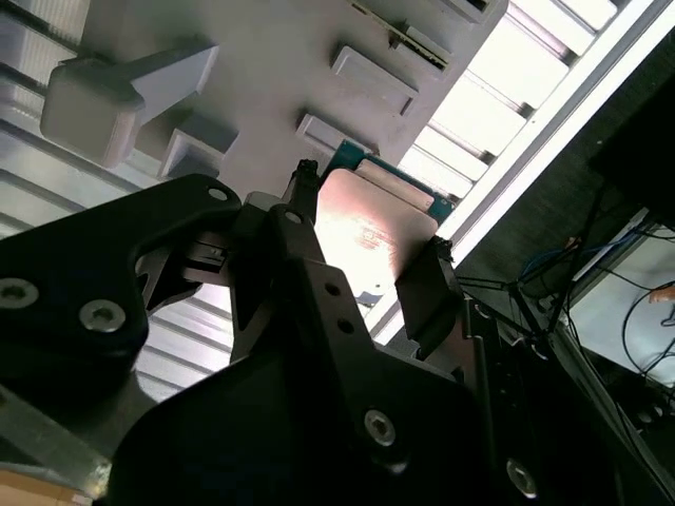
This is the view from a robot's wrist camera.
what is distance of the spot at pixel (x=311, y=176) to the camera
I'd estimate 13.6 cm.
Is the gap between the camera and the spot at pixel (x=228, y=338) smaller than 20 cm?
no
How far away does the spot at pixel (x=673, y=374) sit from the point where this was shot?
Roughly 145.6 cm from the viewpoint.
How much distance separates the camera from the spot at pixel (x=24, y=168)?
Looks like 31.3 cm.
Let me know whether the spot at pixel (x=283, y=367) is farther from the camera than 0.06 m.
yes
